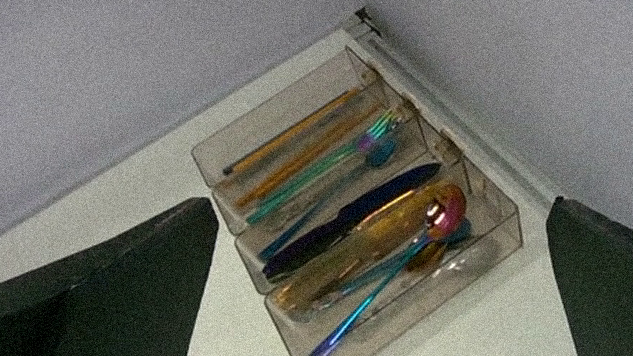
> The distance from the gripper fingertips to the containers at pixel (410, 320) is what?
Estimated at 38.2 cm.
